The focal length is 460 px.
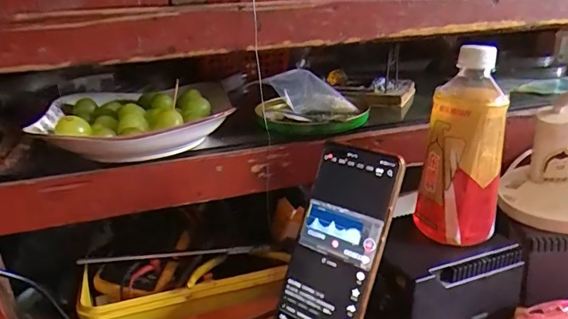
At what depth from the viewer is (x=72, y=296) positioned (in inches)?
22.29

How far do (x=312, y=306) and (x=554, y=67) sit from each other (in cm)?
59.2

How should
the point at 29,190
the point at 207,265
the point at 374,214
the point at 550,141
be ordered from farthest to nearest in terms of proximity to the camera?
the point at 207,265
the point at 550,141
the point at 29,190
the point at 374,214

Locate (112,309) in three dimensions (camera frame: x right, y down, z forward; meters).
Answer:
(-0.184, 0.161, 0.498)

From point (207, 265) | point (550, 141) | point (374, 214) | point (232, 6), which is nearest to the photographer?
point (374, 214)

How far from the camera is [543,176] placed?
1.730ft

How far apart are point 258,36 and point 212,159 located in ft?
0.43

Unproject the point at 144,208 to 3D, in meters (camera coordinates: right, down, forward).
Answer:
(-0.135, 0.048, 0.450)

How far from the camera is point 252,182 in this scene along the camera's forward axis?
0.48 metres

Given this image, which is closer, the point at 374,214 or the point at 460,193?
the point at 374,214

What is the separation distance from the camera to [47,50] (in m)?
0.42

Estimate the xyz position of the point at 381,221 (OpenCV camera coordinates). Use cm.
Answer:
(7.5, 4.8, 35.9)

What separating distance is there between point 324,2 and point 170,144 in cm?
21.7

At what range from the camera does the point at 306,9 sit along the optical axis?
1.574ft

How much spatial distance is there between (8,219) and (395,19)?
434mm

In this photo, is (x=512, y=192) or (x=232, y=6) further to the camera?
(x=512, y=192)

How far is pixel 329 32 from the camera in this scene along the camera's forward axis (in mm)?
487

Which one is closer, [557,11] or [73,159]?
[73,159]

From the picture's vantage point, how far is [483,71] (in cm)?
42.2

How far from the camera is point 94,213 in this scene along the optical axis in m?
0.44

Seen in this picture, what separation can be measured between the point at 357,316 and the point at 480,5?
37.8 centimetres

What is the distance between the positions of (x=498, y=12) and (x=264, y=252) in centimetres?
39.3

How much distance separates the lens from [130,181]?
43.8 centimetres
